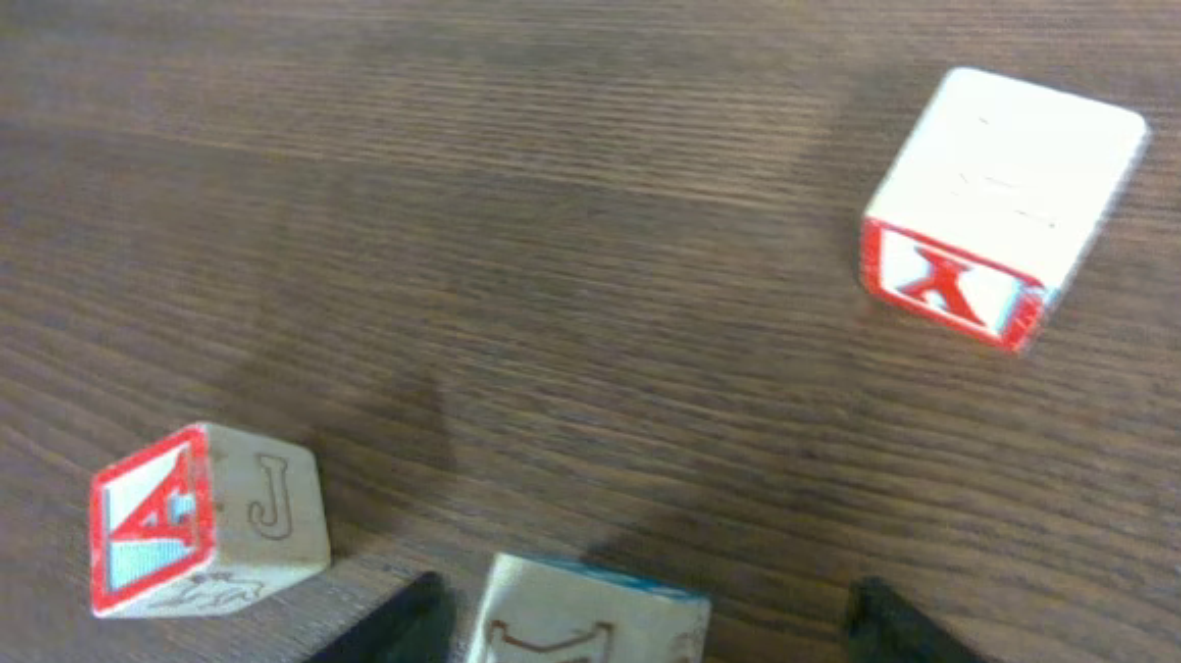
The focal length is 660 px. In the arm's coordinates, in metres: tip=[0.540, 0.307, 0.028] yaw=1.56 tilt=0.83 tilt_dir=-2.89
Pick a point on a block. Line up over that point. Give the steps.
Block: pixel (207, 506)
Going straight down, the gripper lands at: (653, 608)
Offset right in the image ≈ -0.088 m
Offset up in the image ≈ 0.018 m
Image right, in the arm's axes = (cos(yaw), sin(yaw)) = (cos(1.56), sin(1.56)) = (0.011, 1.000)
Image up, in the arm's axes = (-sin(yaw), cos(yaw)) = (-1.000, 0.011)
Move = offset right * image right + offset up * image up = -0.088 * (0.011, 1.000) + 0.018 * (-1.000, 0.011) = (-0.019, -0.088) m
Target = tip + move = (0.540, 0.307) + (-0.019, -0.088) = (0.521, 0.219) m
Distance to move = sqrt((-0.019)^2 + (-0.088)^2) = 0.090 m
Lined up before the move (within 0.02 m)? 0.090 >= 0.02, so no
